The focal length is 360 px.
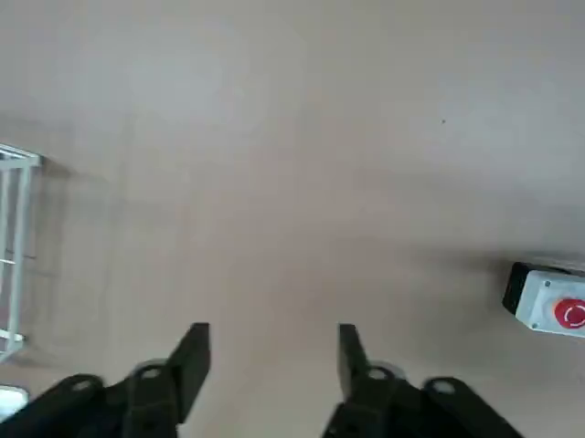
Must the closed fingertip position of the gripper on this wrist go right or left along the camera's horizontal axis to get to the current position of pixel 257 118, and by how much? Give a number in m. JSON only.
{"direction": "left", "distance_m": 0.039}

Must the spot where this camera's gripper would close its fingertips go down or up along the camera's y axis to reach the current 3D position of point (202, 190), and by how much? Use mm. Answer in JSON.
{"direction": "up", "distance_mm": 97}

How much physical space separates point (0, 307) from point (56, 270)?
113 mm

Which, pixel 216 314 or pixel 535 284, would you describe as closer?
pixel 535 284

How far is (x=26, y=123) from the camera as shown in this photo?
0.47m

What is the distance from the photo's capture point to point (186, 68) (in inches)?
17.67

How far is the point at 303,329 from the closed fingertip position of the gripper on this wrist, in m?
0.39

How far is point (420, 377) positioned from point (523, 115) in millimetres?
400

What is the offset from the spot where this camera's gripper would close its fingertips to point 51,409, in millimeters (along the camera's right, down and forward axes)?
(-53, -4, -67)

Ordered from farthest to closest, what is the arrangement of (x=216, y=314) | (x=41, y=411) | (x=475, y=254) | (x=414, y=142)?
1. (x=216, y=314)
2. (x=475, y=254)
3. (x=414, y=142)
4. (x=41, y=411)

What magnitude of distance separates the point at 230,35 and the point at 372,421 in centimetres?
46.5

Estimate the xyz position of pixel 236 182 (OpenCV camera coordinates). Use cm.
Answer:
(-7.8, -5.7, 48.2)

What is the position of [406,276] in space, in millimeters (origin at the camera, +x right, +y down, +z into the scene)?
(160, 74, 505)

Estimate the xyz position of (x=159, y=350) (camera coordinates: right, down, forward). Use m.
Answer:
(-0.210, 0.199, 0.552)

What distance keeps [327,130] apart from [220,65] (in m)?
0.16

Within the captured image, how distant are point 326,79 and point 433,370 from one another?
0.45 metres

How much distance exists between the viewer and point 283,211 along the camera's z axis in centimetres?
48.9

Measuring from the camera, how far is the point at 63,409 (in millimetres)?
89

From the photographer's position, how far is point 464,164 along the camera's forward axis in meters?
0.46

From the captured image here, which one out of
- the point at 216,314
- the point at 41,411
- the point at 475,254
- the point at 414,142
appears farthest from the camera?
the point at 216,314

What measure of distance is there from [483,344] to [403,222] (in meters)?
0.23

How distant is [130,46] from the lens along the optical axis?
0.45 meters

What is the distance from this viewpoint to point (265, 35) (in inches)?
17.14

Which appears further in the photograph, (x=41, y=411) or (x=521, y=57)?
(x=521, y=57)

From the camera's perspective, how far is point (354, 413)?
81 mm

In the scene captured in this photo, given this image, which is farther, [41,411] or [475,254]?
[475,254]

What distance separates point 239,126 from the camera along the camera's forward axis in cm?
46.4
